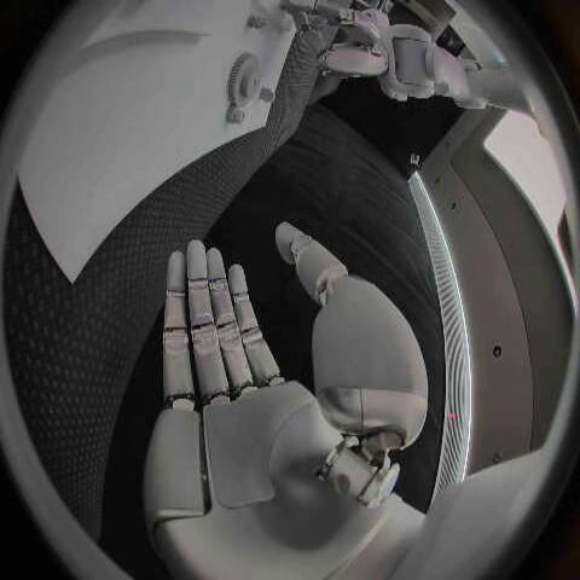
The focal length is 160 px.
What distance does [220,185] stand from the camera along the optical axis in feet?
0.86

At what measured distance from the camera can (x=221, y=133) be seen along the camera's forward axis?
175 mm

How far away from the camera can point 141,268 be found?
14.5 cm

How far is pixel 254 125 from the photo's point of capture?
0.25m

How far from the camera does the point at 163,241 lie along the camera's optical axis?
170mm

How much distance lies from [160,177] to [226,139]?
0.12m

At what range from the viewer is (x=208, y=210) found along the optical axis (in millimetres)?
262

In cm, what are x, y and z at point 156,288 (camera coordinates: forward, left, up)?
(19.0, 18.3, 0.2)

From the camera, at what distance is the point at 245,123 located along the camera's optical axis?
21.8 centimetres

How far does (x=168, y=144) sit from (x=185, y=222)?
111mm

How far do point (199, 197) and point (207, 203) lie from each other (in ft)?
0.10

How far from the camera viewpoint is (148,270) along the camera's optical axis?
0.16 metres

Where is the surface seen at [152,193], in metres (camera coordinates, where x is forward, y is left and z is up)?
(0.119, 0.131, 0.076)

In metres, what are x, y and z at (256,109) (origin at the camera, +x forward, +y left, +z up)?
(0.221, 0.051, 0.259)

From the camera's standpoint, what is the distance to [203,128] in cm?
13.8
